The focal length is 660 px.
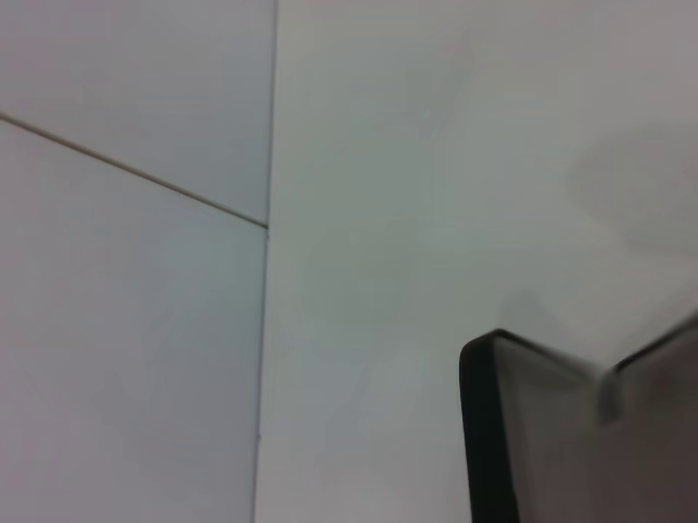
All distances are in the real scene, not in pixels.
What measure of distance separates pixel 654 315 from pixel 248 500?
0.775 ft

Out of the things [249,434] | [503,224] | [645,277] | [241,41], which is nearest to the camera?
[645,277]

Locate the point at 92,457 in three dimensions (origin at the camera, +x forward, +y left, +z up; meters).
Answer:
(0.313, 0.116, -0.090)

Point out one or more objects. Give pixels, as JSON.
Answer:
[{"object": "case", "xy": [485, 437]}]

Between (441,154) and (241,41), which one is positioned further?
(241,41)

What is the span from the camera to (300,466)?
0.360 m

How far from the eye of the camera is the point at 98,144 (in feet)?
1.180

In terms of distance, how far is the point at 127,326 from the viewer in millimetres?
343

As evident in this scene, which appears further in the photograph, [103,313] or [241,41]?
[241,41]

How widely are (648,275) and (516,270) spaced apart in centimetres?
5.7

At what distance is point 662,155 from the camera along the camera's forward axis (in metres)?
0.266

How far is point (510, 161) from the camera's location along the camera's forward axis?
31.7 centimetres

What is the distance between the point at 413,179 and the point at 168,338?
0.157 m

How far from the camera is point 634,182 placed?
0.271 metres

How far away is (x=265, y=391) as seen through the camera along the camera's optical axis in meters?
0.394

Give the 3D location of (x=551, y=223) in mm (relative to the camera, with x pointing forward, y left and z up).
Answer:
(293, -92, 18)

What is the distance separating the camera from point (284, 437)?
37.4cm

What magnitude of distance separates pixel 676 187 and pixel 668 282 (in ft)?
0.124
